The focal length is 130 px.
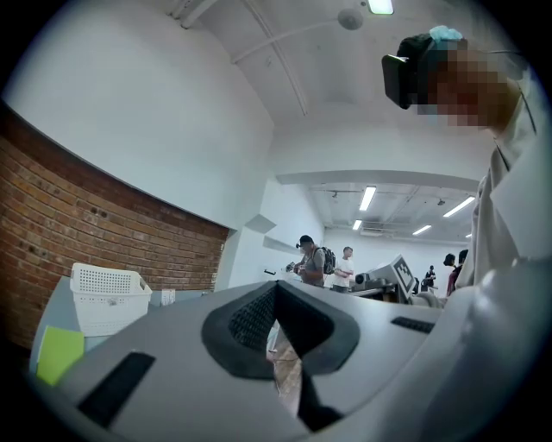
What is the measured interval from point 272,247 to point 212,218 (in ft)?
4.181

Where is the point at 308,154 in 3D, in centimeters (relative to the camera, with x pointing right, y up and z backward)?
(34.9, 71.0, -131.9)

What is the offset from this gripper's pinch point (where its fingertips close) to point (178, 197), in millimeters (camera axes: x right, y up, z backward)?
(-666, 199, -639)

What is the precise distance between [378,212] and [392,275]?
4.567 metres

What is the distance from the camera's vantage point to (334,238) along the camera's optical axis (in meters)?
5.072

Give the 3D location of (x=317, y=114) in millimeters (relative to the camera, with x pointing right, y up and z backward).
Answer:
(578, 1462, -1490)

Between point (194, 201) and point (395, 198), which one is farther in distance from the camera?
point (395, 198)

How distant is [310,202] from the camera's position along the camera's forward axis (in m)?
3.315

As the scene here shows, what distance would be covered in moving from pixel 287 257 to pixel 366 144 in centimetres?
229.6

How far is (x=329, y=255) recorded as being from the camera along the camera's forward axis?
1.831 metres

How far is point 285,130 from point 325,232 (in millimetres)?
4547

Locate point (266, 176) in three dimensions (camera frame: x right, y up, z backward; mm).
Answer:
(-109, 451, -1341)

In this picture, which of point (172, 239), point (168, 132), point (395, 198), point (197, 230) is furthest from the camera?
point (395, 198)

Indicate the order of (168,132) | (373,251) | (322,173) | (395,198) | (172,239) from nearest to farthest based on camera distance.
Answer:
(168,132) < (172,239) < (322,173) < (395,198) < (373,251)

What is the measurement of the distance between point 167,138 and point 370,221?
18.278 ft

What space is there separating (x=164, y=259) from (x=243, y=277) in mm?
768

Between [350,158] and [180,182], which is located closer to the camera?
[180,182]

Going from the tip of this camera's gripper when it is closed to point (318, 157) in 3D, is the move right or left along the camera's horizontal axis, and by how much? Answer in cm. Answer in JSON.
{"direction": "right", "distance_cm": 43.2}

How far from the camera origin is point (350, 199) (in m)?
3.213

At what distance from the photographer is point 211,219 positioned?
3.265 feet

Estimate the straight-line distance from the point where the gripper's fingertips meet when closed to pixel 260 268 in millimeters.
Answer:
1736

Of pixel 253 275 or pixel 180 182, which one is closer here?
pixel 180 182

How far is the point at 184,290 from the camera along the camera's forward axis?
881 mm

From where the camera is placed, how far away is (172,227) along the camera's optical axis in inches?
32.15

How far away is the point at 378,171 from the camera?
0.987 metres

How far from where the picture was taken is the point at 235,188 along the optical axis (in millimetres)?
1186

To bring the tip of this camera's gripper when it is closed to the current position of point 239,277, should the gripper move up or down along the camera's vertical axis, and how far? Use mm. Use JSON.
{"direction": "down", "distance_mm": 538}
